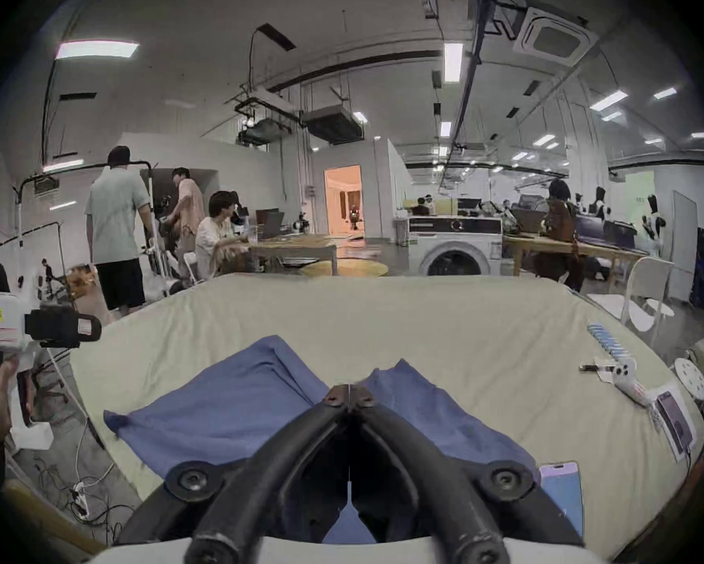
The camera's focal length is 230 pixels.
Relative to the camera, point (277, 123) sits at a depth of 4700 mm.
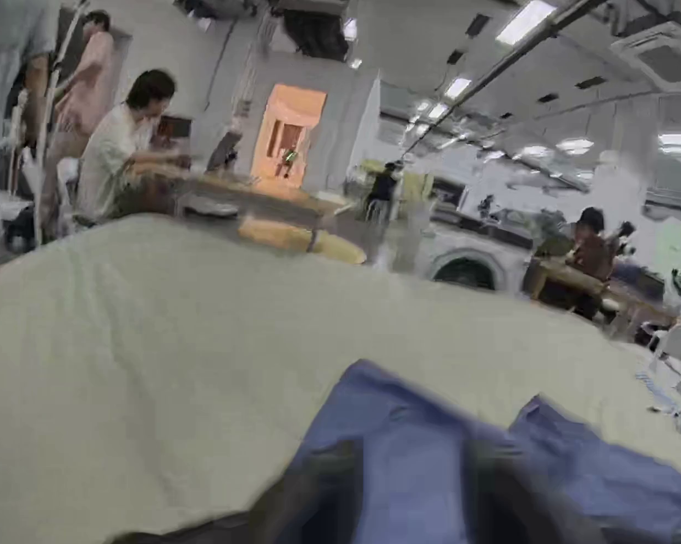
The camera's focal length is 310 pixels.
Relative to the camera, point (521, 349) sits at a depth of 703 mm.
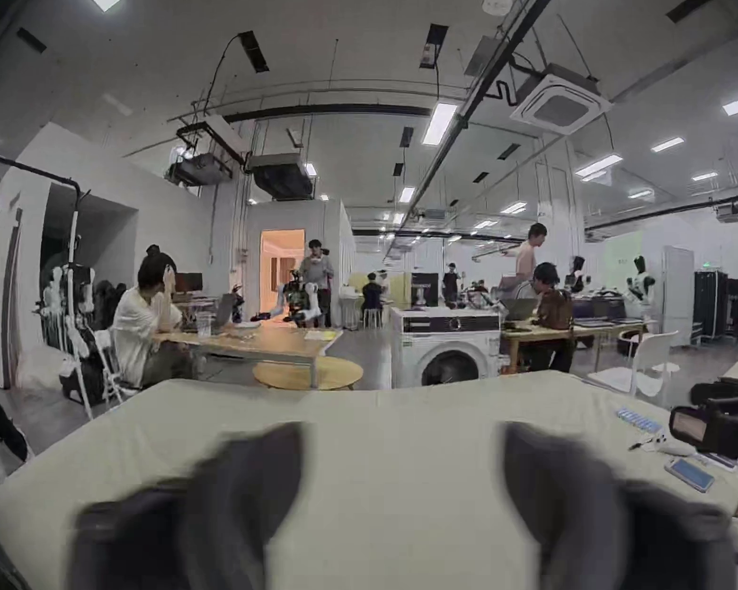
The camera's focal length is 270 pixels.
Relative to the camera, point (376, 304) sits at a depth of 6255 mm.
